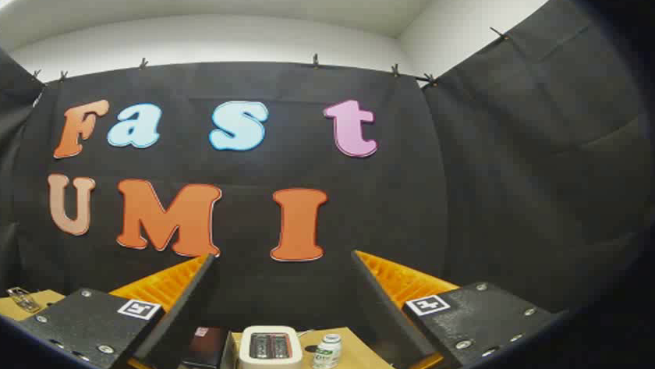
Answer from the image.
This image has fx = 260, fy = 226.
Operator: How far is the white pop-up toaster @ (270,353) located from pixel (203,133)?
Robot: 0.857 metres
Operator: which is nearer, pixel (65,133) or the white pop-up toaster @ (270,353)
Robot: The white pop-up toaster @ (270,353)
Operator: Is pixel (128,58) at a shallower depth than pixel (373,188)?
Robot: No
